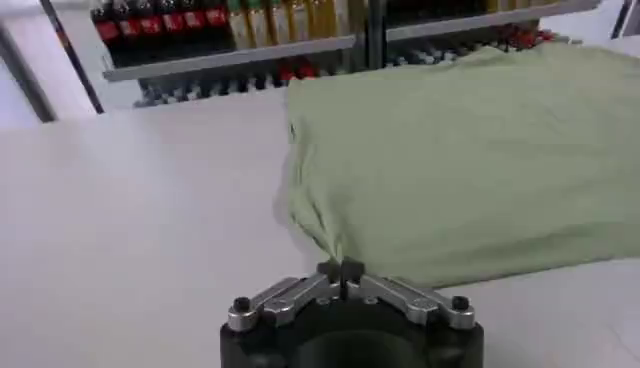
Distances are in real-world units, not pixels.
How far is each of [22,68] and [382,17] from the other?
1.757m

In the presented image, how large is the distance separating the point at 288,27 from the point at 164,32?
16.44 inches

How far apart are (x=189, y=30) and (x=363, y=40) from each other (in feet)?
1.983

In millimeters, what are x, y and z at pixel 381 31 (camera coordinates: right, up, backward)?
(208, 538, -1128)

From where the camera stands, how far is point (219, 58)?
112.3cm

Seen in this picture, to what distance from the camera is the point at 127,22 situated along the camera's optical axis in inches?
41.04

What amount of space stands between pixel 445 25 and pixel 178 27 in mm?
938

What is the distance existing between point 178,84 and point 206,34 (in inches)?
8.32

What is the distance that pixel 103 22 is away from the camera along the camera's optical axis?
1.031m

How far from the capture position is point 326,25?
117.8cm

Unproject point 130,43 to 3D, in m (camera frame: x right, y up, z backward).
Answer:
(-0.631, 0.480, -1.085)

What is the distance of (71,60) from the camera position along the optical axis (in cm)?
102.9

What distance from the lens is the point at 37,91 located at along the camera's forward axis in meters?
1.687

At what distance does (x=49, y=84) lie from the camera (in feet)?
5.558

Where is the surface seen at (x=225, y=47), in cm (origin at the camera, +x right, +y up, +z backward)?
(-33.1, 48.9, -114.1)

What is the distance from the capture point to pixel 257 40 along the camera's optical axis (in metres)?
1.154

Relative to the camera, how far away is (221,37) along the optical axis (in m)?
1.154

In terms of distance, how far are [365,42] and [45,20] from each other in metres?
1.524
